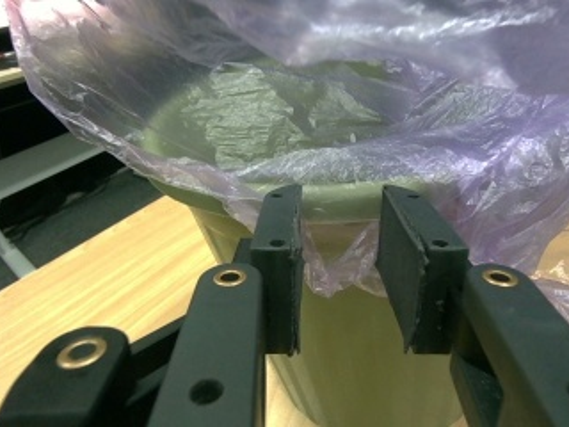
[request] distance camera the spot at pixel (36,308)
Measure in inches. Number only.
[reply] 16.3
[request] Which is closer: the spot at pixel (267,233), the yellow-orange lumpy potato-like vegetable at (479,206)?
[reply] not visible
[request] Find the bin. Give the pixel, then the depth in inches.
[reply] (352,354), 7.2 in
